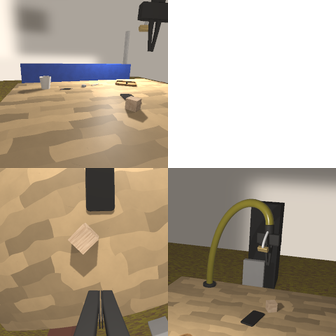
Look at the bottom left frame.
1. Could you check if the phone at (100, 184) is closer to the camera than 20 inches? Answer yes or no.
yes
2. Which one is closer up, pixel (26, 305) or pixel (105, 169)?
pixel (105, 169)
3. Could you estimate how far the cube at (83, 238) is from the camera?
~12.4 inches
